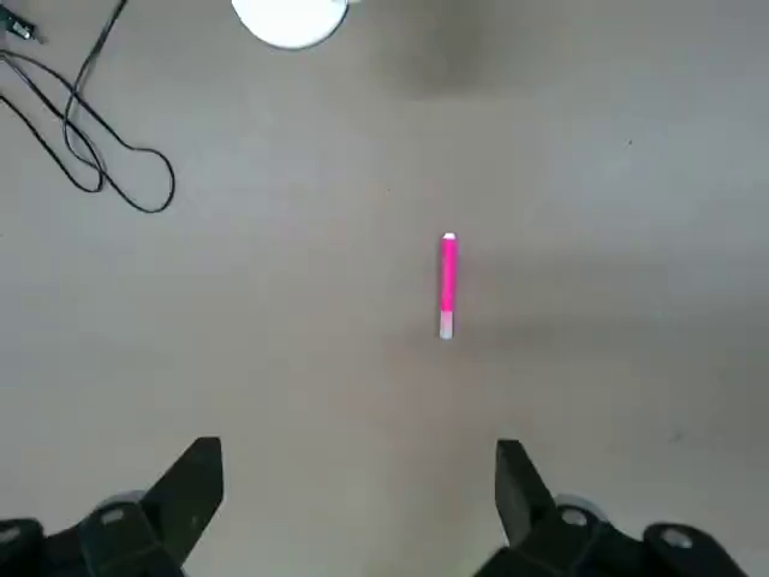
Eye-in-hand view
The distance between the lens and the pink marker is 58.3 cm.
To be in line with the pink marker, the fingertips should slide 7.7 cm right.
